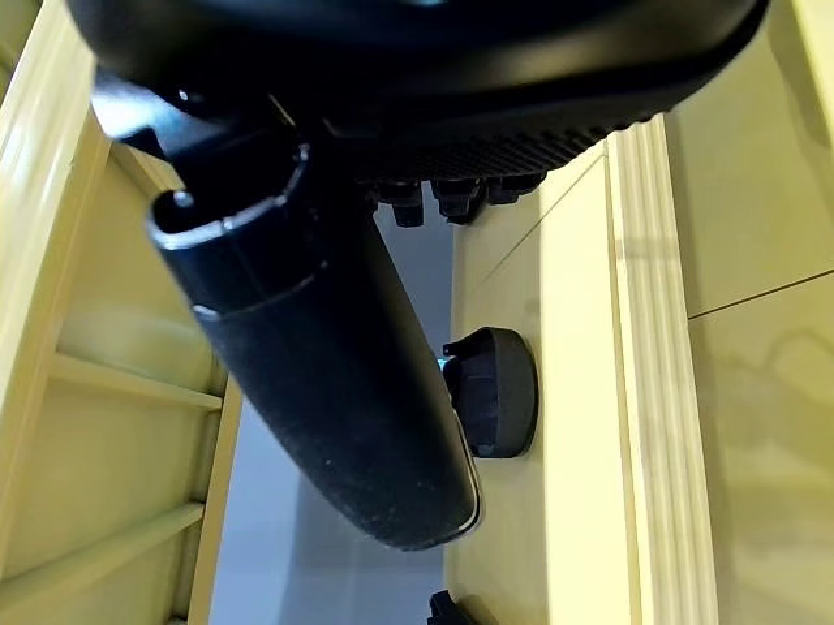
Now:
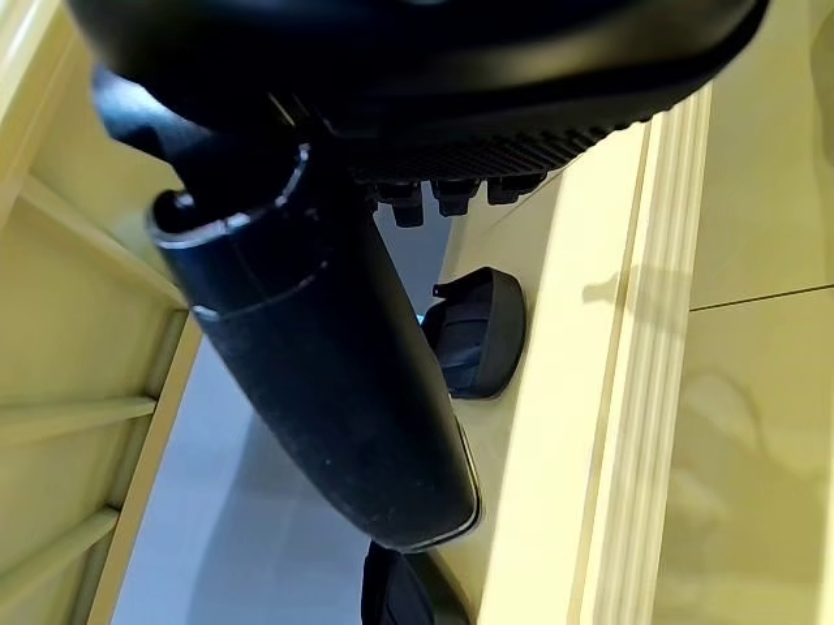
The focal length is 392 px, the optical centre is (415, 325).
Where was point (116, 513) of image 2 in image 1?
[183, 621]
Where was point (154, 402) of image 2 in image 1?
[202, 506]
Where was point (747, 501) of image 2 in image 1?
[816, 508]
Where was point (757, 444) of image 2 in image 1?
[813, 445]
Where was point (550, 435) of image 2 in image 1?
[579, 496]
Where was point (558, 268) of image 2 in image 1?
[555, 319]
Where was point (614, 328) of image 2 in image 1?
[616, 382]
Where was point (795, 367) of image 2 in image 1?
out of view
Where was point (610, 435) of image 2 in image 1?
[634, 497]
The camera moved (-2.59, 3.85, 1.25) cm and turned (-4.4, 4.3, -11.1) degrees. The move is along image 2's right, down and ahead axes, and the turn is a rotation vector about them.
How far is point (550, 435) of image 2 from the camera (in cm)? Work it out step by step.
In image 1: (579, 496)
Lens distortion: small
Without the rotation = (579, 496) rotated by (4.4, -4.3, 11.1) degrees = (510, 481)
Parallax in y = 481 − 435 = 46 px
Pixels from centre = 481 − 325 = 156 px
Depth = (focal length × move down − pixels from centre × move ahead) / parallax = (392 × 3.85 − 156 × 1.25) / 46 = (1509.2 − 195) / 46 = 1314.2 / 46 = 28.6 cm
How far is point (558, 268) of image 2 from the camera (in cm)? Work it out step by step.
In image 1: (555, 319)
Lens distortion: small
Without the rotation = (555, 319) rotated by (4.4, -4.3, 11.1) degrees = (524, 313)
Parallax in y = 313 − 268 = 45 px
Pixels from centre = 313 − 325 = -12 px
Depth = (focal length × move down − pixels from centre × move ahead) / parallax = (392 × 3.85 − (-12) × 1.25) / 45 = (1509.2 − (-15)) / 45 = 1524.2 / 45 = 33.9 cm
